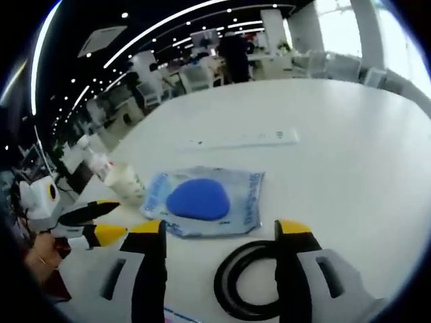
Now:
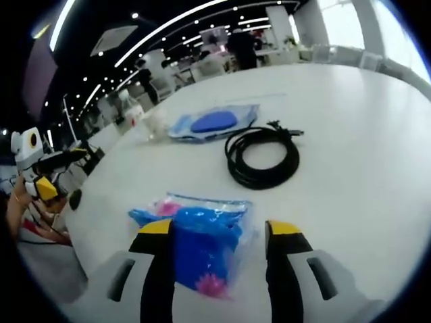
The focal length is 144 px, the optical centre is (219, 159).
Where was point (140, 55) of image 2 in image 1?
[129, 56]
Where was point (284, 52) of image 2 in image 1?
[278, 57]
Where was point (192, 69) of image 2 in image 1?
[180, 73]
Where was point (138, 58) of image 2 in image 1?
[127, 59]
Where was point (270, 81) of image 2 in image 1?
[270, 110]
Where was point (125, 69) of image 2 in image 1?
[114, 70]
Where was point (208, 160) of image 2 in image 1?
[190, 271]
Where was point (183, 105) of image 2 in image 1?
[162, 136]
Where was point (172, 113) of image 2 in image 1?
[149, 150]
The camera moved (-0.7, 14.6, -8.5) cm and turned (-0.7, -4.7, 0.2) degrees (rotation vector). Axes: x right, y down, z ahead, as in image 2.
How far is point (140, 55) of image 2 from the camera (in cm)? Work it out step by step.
In image 1: (129, 56)
Lens distortion: too large to triangulate
Depth ≈ 347.1 cm
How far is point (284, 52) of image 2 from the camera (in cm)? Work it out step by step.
In image 1: (278, 57)
Lens distortion: too large to triangulate
Depth ≈ 201.0 cm
